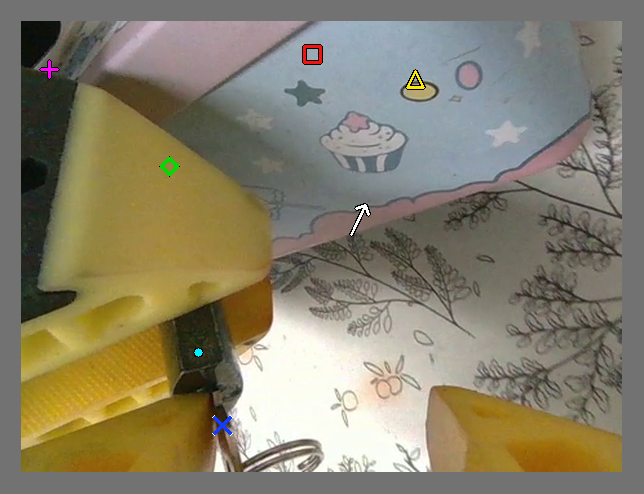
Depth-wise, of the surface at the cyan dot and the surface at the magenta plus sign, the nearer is the surface at the cyan dot.
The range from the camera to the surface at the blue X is 3.6 in.
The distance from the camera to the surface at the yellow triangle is 3.2 in.
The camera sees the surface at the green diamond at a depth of 3.2 in.
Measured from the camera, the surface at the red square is 3.1 in away.
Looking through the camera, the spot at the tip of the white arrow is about 4.6 in away.
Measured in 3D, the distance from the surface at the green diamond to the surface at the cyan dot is 1.2 in.
